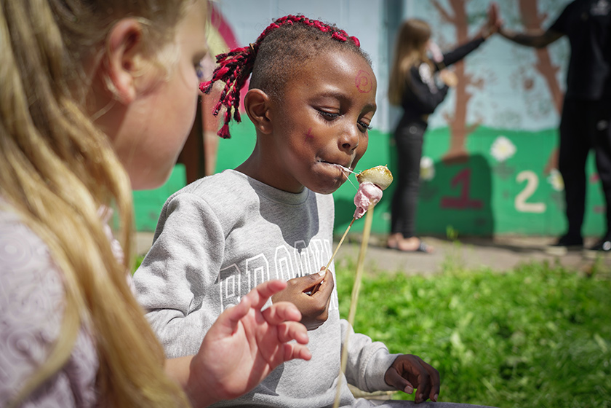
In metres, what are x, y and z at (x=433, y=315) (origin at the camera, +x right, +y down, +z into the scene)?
(0.76, 0.67, 3.00)

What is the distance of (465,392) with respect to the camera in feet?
7.45

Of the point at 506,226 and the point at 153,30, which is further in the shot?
the point at 506,226

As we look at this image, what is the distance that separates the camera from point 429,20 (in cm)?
536

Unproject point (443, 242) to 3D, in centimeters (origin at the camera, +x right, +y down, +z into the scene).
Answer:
(147, 41, 534)

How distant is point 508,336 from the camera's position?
2811mm

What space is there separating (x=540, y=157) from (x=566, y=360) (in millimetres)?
3694

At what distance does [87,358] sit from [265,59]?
94cm

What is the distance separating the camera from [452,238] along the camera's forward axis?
5504 millimetres

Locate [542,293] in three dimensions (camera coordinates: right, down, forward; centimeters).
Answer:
(160, 60, 337)

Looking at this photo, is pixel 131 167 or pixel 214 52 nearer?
pixel 131 167

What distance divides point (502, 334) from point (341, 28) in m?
2.11

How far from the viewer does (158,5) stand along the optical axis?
92 cm

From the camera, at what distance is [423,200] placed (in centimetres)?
559

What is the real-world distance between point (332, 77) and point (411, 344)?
1767 millimetres

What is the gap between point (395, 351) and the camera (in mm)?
2521

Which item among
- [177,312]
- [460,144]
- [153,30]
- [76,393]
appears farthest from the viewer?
[460,144]

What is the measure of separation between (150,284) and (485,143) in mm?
5123

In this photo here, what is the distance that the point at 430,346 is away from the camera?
8.46 feet

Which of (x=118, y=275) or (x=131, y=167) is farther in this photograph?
(x=131, y=167)

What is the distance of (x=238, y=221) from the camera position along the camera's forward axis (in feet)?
4.20

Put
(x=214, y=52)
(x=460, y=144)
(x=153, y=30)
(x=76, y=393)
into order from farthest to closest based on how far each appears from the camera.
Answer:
(x=460, y=144) > (x=214, y=52) > (x=153, y=30) > (x=76, y=393)

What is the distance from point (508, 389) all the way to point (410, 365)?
3.82ft
